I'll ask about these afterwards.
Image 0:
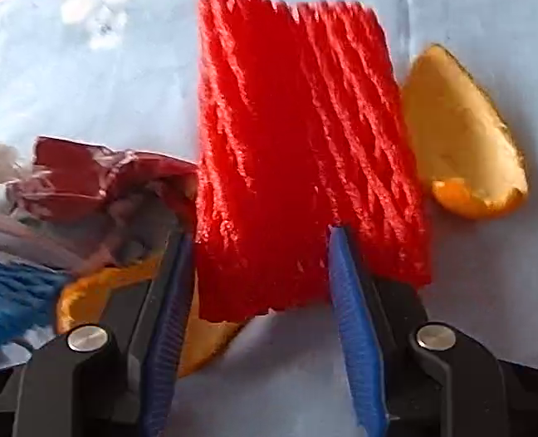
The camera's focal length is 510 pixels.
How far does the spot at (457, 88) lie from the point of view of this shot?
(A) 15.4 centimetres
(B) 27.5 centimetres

(A)

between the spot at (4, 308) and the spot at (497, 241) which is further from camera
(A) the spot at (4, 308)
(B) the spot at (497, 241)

(B)

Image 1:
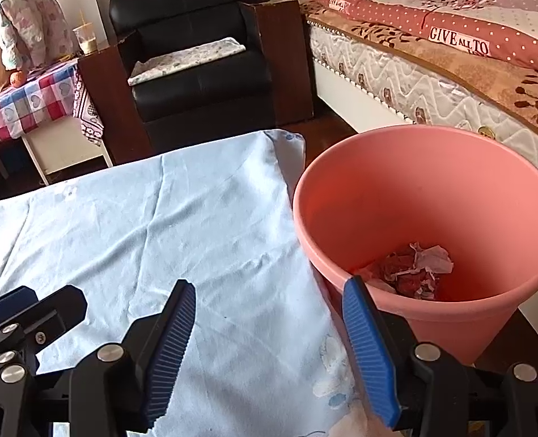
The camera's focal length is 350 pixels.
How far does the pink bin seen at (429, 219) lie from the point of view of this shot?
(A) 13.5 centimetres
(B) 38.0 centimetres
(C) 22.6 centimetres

(B)

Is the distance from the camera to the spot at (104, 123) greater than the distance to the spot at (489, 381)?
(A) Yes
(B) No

(A)

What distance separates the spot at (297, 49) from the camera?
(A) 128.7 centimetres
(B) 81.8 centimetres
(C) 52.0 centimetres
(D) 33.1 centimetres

(A)

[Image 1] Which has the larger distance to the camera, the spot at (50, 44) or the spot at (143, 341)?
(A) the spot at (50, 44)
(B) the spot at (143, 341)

(A)

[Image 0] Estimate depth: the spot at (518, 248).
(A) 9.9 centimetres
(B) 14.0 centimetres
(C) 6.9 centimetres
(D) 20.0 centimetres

(B)

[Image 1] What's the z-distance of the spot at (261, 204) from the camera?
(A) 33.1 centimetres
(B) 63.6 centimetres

(A)

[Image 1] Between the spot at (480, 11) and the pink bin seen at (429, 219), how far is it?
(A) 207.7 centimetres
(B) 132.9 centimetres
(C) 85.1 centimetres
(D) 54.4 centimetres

(D)

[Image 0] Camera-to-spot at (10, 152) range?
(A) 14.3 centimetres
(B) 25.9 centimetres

(A)

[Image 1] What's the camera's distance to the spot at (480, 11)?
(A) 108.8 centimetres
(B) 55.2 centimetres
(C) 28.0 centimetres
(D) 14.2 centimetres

(B)

